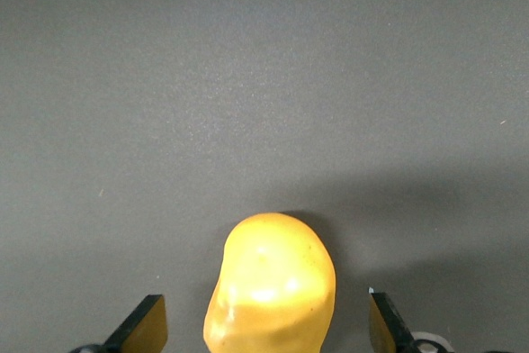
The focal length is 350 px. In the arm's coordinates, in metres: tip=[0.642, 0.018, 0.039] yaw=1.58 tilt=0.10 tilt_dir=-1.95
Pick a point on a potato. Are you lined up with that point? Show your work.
Potato: at (271, 312)
Going straight down, the gripper lands at: (268, 316)
Gap right in the picture: about 0.003 m
Gap up in the picture: about 0.008 m
Picture right, in the arm's axes = (cos(yaw), sin(yaw)) = (cos(1.58), sin(1.58)) = (-0.009, 1.000)
Picture up, in the arm's axes = (-sin(yaw), cos(yaw)) = (-1.000, -0.009)
Move = gap right * picture right + gap up * picture up = 0.003 * (-0.009, 1.000) + 0.008 * (-1.000, -0.009) = (-0.008, 0.003) m
Target = tip + move = (0.642, 0.018) + (-0.008, 0.003) = (0.634, 0.021) m
Length of the move = sqrt((-0.008)^2 + 0.003^2) = 0.009 m
Lined up (within 0.02 m)? 0.009 < 0.02, so yes
